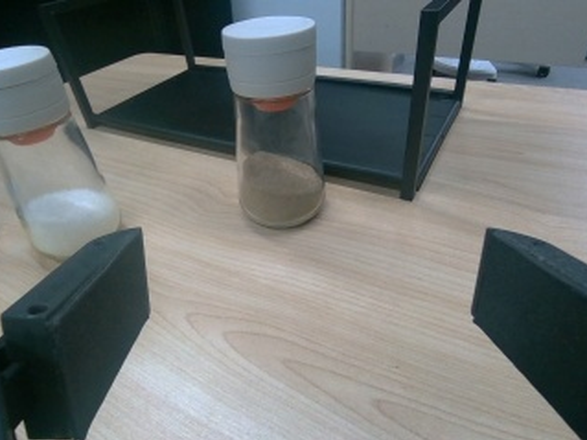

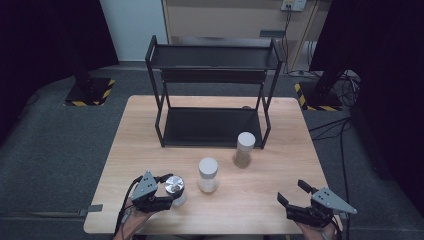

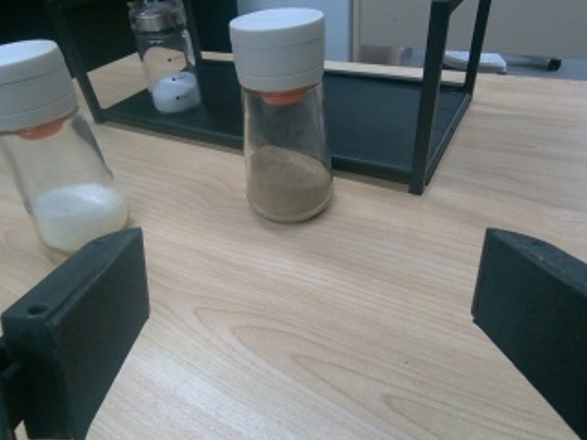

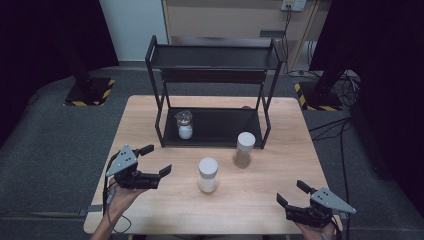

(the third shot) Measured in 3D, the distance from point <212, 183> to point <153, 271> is 0.113 metres.
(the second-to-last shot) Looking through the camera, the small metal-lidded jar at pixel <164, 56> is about 0.425 metres away.
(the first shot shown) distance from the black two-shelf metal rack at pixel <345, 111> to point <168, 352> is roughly 0.323 metres
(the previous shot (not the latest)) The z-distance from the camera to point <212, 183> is 0.362 metres.
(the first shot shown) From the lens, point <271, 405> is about 0.197 metres away.
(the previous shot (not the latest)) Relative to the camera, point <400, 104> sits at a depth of 0.442 metres.
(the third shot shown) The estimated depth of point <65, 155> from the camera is 0.250 metres.
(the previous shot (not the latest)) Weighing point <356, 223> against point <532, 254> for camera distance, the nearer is point <532, 254>.
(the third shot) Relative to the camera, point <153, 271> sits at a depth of 0.276 metres.
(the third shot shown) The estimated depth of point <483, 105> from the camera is 0.449 metres.
